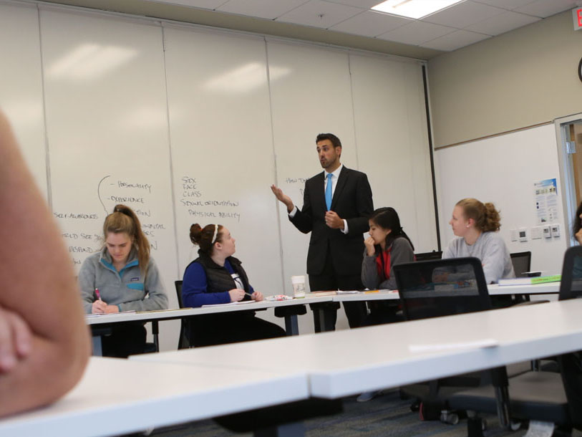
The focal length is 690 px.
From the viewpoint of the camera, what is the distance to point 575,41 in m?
6.45

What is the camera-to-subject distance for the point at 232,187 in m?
6.21

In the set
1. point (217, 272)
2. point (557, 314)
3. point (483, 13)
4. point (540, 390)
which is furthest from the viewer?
point (483, 13)

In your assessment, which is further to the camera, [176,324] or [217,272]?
[176,324]

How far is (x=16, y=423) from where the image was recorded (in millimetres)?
562

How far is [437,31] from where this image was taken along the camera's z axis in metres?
6.82

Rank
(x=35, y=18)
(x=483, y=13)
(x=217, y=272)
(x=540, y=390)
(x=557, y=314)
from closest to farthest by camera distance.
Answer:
1. (x=557, y=314)
2. (x=540, y=390)
3. (x=217, y=272)
4. (x=35, y=18)
5. (x=483, y=13)

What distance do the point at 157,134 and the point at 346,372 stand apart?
17.6 ft

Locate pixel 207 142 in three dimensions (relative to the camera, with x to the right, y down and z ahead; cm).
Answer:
(-75, -67, 614)

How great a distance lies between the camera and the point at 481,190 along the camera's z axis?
733 cm

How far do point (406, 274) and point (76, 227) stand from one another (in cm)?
351

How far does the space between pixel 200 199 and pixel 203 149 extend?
458 mm

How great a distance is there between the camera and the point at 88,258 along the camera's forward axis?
12.7 feet

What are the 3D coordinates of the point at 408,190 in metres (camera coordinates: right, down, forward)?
(1.27, -0.31, 7.49)

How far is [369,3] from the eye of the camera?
5.95 m

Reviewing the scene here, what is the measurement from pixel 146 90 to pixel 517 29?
3.77 meters

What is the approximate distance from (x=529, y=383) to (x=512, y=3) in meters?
5.08

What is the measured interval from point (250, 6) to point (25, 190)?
5.51 metres

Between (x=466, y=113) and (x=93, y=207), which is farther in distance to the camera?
(x=466, y=113)

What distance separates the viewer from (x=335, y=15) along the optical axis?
6184mm

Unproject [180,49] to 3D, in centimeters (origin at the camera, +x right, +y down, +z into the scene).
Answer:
(-97, -149, 609)

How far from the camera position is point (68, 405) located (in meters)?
0.64
